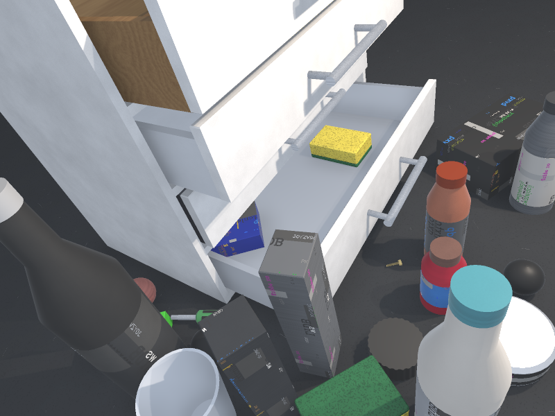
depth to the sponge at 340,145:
64 cm
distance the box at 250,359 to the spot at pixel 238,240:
25 cm
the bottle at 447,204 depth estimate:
42 cm
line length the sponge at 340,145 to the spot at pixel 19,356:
56 cm
